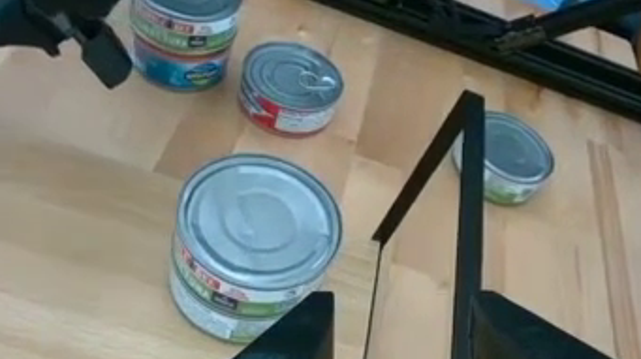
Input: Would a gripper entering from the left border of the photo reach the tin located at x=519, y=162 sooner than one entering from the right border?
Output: No.
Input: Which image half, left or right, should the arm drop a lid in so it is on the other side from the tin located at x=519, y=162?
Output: Left.
